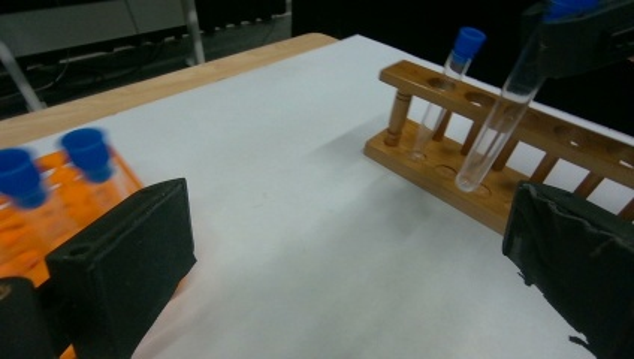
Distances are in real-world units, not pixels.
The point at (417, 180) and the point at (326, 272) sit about 121 mm from each other.
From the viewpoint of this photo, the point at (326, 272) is 217 mm away.
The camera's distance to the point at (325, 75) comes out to 437 mm.
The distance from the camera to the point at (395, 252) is 233 mm.
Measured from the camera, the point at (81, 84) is 1564 mm away.
